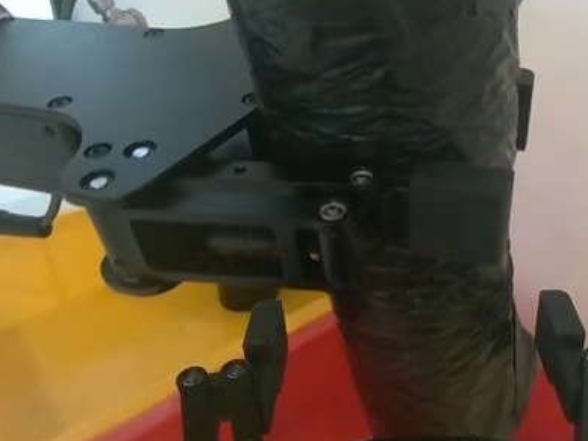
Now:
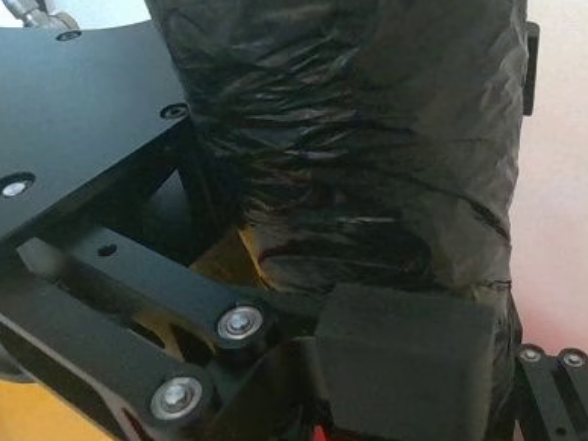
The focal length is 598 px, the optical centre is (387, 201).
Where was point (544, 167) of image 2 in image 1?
[536, 161]
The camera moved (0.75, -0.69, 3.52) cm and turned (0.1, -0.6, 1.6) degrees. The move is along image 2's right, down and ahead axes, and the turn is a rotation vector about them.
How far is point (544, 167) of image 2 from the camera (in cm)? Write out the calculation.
Same point in image 1: (536, 161)
Lens distortion: small
Corrected for the turn = (536, 161) rotated by (-0.1, 0.6, -1.6) degrees = (541, 158)
Shift in y = 158 - 167 = -9 px, too small to triangulate
Depth by eye ≈ 28.4 cm
